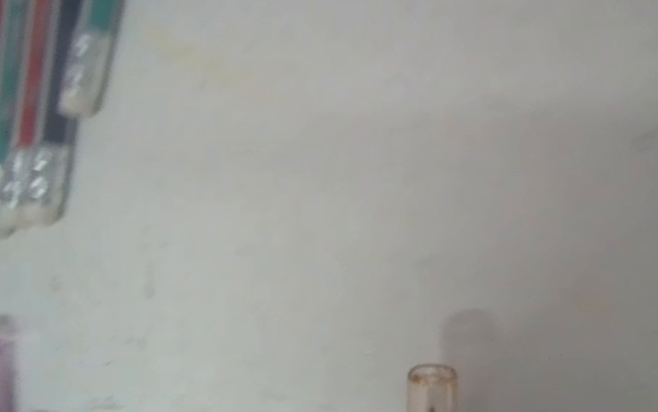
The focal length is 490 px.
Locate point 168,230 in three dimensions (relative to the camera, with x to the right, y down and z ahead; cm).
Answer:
(-3.7, 0.6, 12.6)

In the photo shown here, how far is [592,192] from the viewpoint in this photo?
8.6 cm

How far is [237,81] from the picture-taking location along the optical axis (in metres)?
0.12

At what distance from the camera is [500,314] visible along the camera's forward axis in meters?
0.09

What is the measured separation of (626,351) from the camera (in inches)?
3.29

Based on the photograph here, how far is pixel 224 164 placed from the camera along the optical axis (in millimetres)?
120

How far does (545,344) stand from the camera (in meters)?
0.09

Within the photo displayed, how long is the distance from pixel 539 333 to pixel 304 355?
0.05m

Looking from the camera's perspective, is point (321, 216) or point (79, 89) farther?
point (79, 89)

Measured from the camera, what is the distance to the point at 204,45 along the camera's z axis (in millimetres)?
122

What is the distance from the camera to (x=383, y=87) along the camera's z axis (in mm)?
104

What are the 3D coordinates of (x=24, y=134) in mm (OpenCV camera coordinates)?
(-78, -17, 144)

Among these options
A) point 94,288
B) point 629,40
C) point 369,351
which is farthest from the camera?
point 94,288

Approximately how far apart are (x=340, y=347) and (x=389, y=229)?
0.03 m

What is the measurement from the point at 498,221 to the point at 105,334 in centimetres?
10.2

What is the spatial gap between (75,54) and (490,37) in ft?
0.34

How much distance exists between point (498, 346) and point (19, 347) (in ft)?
0.42

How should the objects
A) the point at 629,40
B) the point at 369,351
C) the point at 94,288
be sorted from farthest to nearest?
the point at 94,288 > the point at 369,351 > the point at 629,40

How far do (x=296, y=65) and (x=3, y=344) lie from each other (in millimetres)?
109

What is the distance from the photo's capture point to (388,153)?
0.10 metres

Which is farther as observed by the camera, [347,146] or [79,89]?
[79,89]

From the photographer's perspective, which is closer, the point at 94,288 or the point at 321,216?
the point at 321,216

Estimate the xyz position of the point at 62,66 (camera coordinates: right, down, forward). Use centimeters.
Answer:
(-6.6, -3.3, 13.8)
